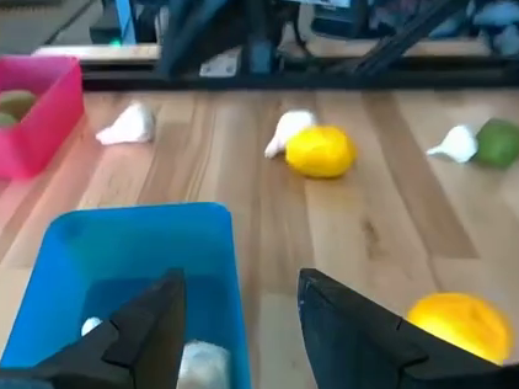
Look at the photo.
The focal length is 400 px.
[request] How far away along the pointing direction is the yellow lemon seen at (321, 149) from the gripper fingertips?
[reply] 28.6 cm from the fingertips.
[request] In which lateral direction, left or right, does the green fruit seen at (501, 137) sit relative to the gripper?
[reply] Right, as far as I can tell.
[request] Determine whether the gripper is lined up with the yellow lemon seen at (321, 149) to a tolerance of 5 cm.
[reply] no
